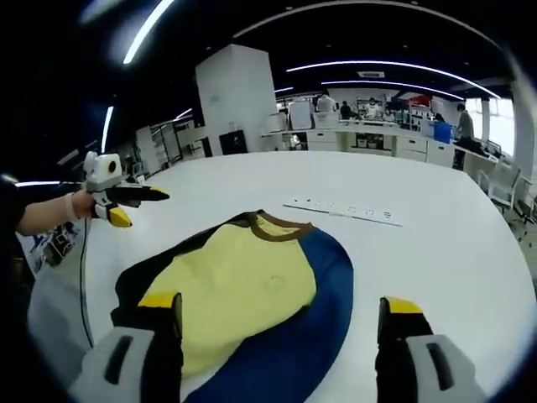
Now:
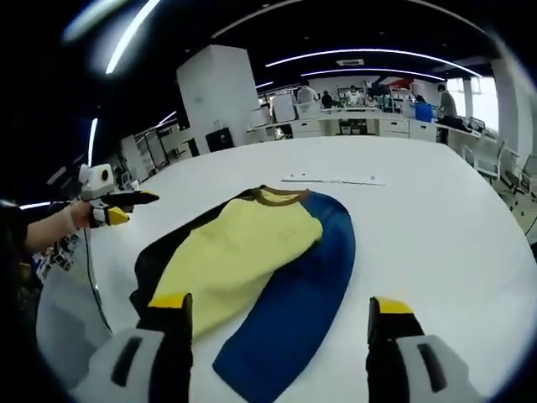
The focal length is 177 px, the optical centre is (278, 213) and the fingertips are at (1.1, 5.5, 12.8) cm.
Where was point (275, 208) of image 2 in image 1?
[269, 243]
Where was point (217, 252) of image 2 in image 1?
[197, 290]
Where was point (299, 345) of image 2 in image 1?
out of view
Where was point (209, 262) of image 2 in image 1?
[186, 301]
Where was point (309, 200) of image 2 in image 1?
[309, 239]
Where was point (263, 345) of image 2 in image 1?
out of view
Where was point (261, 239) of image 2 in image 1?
[245, 285]
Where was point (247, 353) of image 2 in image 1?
out of view
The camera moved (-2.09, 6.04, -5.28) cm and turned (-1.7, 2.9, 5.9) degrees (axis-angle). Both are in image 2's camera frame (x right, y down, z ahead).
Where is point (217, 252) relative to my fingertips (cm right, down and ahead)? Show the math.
Same point in image 1: (197, 290)
Lens distortion: too large to triangulate
Depth by eye ≈ 29.3 cm
Right of the camera ≈ -10.6 cm
Down from the camera ≈ 6.7 cm
Offset = (right, down, depth) − fingertips = (-10.6, 6.7, 29.3) − (1.1, 5.5, 12.8) = (-11.7, 1.2, 16.5) cm
If I closed now, would that point be between the fingertips? no
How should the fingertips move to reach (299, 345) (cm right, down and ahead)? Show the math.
Same point in image 1: out of view, so can't triangulate
Depth by eye ≈ 13.9 cm
Right of the camera ≈ 2.1 cm
Down from the camera ≈ 13.0 cm
Offset = (right, down, depth) − fingertips = (2.1, 13.0, 13.9) − (1.1, 5.5, 12.8) = (1.0, 7.5, 1.1) cm
If I closed now, would that point be between the fingertips? no
